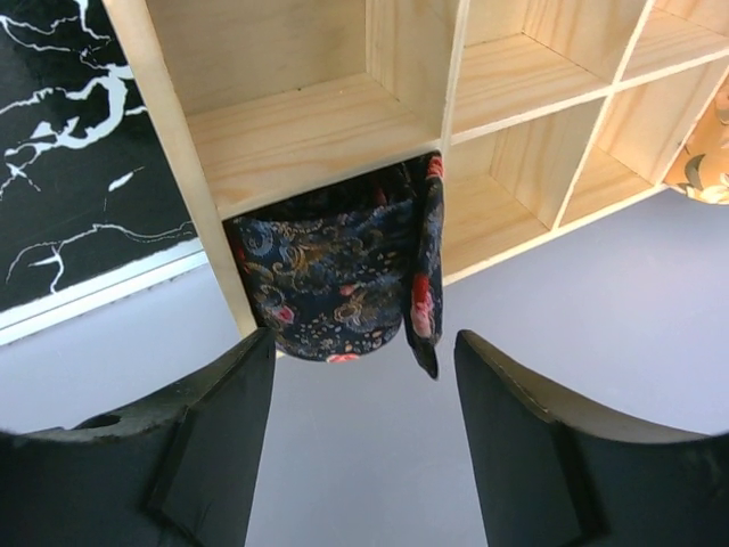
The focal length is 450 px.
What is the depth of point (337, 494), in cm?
17.3
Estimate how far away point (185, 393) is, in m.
0.09
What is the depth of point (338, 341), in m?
0.16
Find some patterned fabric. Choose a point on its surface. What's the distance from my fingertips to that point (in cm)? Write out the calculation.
Where the fingertips would meet: pixel (363, 336), depth ~ 14.9 cm
Patterned fabric: pixel (337, 261), depth ~ 13.6 cm
Ahead = object depth - fingertip depth = 13.6 - 14.9 = -1.3 cm
Right of the fingertips ~ -0.8 cm
Down from the fingertips ~ -2.4 cm
Straight-line distance = sqrt(ahead**2 + right**2 + down**2) = sqrt((-1.3)**2 + (-0.8)**2 + (-2.4)**2) = 2.8 cm
